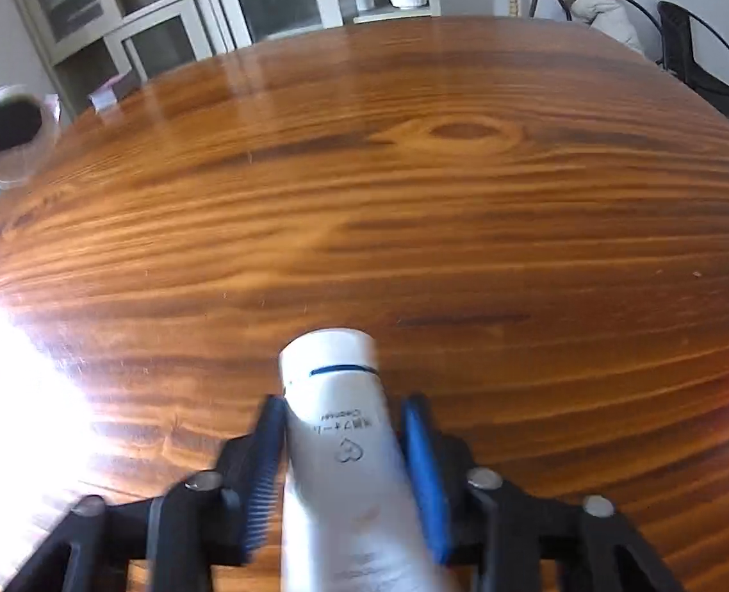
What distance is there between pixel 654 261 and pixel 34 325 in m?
0.367

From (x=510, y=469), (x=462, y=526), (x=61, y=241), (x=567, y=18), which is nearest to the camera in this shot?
(x=462, y=526)

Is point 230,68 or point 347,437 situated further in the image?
point 230,68

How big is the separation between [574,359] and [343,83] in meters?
0.323

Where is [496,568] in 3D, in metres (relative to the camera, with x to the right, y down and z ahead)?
(0.023, 0.044, 0.051)

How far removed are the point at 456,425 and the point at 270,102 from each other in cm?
33.4

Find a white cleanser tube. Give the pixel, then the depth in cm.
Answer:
(350,482), 9.1 cm

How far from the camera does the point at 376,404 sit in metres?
0.111

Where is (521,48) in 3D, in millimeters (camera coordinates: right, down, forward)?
(190, -293, 374)

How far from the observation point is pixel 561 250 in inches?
6.70

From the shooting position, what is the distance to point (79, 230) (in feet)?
0.844

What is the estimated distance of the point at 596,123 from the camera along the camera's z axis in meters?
0.244

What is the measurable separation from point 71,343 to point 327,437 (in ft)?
0.575

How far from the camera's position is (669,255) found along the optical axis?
158mm

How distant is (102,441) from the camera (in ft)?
0.450

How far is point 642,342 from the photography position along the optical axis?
0.436 feet

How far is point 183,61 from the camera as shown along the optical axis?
4.391 ft

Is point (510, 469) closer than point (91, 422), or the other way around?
point (510, 469)
